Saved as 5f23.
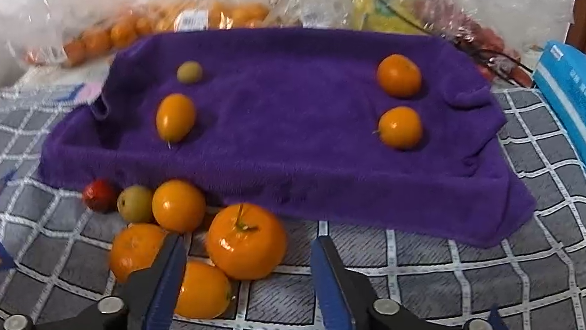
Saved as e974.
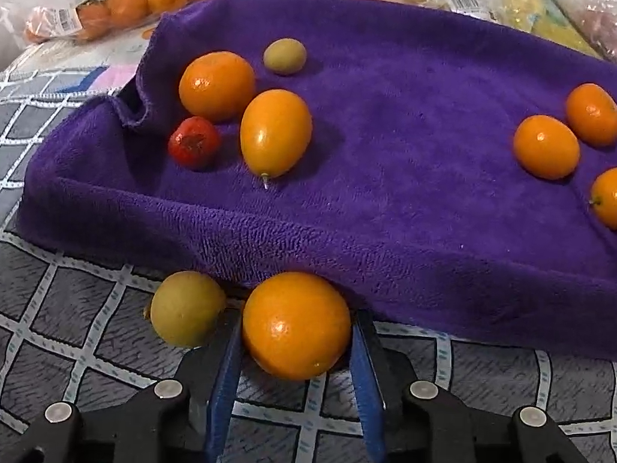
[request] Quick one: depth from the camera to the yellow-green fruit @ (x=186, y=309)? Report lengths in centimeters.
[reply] 11.2
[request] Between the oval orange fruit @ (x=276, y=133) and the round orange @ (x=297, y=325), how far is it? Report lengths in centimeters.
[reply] 8.2
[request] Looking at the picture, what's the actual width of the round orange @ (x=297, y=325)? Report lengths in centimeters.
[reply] 3.2
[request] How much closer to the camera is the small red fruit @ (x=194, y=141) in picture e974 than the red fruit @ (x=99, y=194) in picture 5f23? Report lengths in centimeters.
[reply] 5.9
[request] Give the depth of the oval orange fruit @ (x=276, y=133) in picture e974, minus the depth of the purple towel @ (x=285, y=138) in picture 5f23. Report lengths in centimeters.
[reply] -10.5
